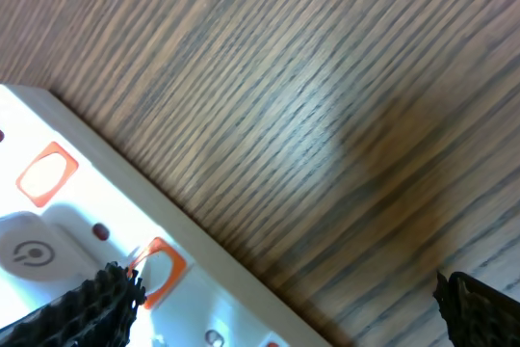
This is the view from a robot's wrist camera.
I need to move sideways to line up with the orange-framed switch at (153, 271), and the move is 4.9 centimeters to the left.
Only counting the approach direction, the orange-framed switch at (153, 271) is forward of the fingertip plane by 1.2 centimeters.
